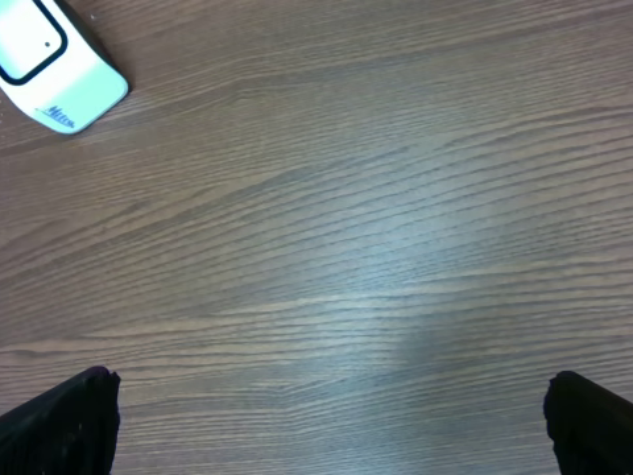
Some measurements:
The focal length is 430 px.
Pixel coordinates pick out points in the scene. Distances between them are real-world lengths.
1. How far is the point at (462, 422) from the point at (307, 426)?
about 13.0 cm
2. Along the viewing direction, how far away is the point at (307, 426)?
about 37.1 cm
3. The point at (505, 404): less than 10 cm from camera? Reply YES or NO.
NO
